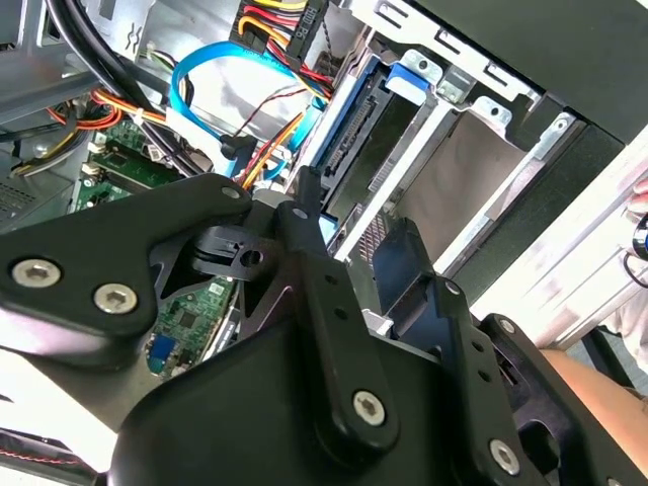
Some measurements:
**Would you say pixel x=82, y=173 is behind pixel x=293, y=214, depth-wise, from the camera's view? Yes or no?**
Yes.

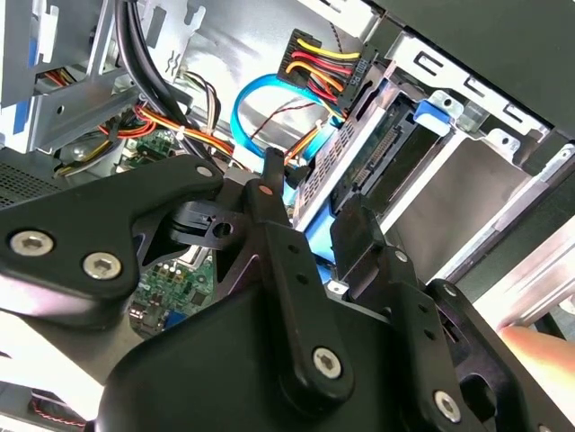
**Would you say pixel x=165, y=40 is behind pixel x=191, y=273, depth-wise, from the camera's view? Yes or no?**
No.

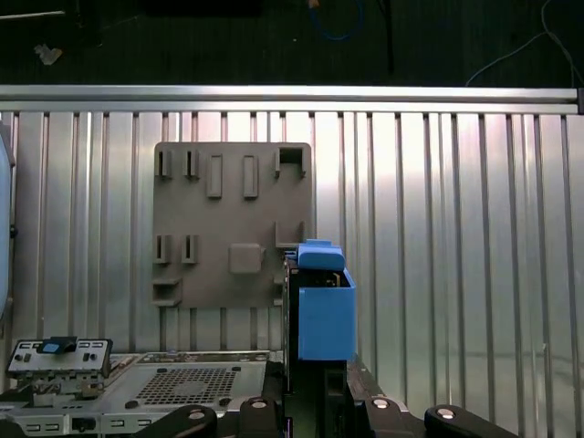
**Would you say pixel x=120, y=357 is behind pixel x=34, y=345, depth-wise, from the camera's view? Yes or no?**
Yes.

